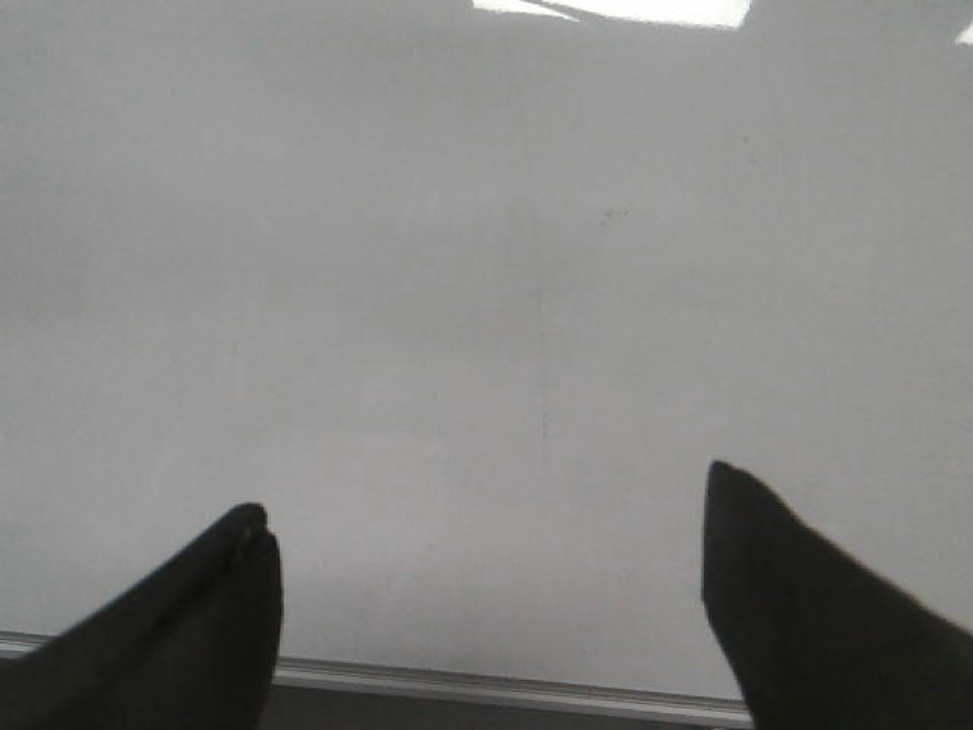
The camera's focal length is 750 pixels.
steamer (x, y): not visible
blank board pixel: column 502, row 274
